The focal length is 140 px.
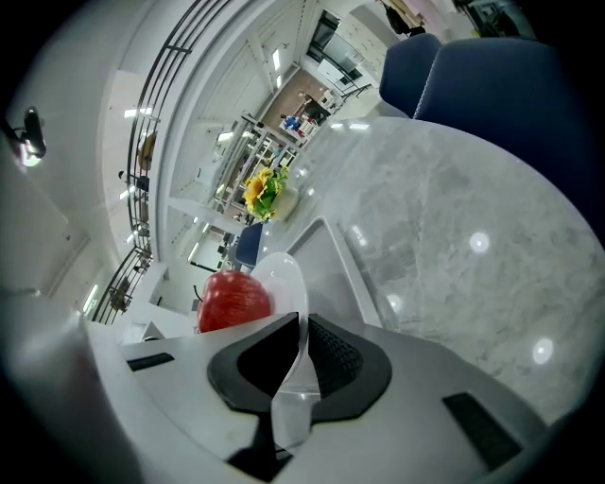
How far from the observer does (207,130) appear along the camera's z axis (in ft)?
7.527

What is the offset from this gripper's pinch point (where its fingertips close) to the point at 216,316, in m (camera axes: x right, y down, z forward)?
(-0.080, 0.018, 0.016)

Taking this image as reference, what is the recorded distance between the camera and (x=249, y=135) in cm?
204.9

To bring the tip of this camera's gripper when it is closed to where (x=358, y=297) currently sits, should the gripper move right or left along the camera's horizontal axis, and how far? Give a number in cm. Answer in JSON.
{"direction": "right", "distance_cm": 6.5}

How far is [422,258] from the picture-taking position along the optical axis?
122 millimetres

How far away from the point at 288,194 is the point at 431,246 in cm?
41.8

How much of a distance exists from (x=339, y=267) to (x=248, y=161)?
2.642 meters

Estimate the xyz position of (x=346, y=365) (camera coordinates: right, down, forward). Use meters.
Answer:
(0.022, 0.063, 0.061)

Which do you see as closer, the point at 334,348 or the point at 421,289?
the point at 334,348

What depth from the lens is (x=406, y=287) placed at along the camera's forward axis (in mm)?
126

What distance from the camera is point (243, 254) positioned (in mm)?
746

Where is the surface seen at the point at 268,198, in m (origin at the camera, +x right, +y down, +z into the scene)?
(-0.108, -0.143, 0.422)

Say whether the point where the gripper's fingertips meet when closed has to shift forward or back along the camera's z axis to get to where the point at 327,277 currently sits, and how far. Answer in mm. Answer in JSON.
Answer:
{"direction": "forward", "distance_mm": 107}

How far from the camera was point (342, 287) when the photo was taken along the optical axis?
18.4 cm

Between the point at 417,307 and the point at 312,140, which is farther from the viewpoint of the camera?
the point at 312,140

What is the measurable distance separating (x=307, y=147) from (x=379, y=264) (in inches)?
32.08

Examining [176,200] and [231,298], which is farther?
[176,200]

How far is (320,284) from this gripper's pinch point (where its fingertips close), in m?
0.117

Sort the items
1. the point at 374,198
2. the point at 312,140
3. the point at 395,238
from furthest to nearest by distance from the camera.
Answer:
the point at 312,140
the point at 374,198
the point at 395,238

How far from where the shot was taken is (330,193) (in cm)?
32.3

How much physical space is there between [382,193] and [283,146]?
2687mm

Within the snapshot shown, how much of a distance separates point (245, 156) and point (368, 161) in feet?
8.869

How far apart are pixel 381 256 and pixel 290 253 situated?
7.79 inches

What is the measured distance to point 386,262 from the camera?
0.156 metres

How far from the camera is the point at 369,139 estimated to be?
10.72 inches

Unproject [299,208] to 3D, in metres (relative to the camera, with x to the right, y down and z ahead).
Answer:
(-0.015, -0.117, 0.444)

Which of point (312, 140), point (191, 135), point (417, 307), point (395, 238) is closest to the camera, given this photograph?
point (417, 307)
